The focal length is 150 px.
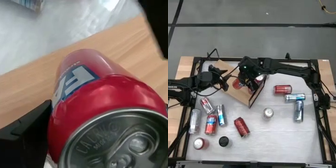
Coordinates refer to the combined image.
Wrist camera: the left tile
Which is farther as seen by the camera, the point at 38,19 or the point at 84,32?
the point at 84,32

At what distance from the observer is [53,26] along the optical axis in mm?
297

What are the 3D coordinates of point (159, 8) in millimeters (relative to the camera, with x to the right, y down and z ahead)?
(55, -55, 108)

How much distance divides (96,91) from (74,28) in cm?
27.5

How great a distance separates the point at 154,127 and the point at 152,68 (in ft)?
0.893

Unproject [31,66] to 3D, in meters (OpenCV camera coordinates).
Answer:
(-0.078, -0.026, 0.227)

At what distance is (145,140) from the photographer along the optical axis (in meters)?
0.067

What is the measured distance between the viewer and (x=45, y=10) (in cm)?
29.5

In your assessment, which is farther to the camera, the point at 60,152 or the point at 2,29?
the point at 2,29

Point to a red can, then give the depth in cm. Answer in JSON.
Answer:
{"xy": [96, 93], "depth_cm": 6.4}

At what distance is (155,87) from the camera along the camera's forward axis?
306 millimetres

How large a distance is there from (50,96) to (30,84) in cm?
3.4

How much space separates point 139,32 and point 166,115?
0.920ft

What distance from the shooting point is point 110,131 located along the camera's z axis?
63mm

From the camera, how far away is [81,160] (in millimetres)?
66

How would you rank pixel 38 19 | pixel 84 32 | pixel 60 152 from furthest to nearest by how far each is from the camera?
pixel 84 32 → pixel 38 19 → pixel 60 152

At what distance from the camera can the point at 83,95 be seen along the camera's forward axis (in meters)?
0.065

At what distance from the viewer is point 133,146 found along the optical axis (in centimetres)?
6.7
